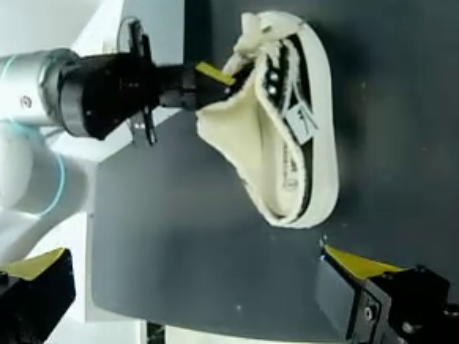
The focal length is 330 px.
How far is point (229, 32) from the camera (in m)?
0.524
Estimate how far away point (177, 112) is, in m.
0.588
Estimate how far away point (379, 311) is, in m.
0.064
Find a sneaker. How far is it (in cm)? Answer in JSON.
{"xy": [292, 117], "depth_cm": 29.7}
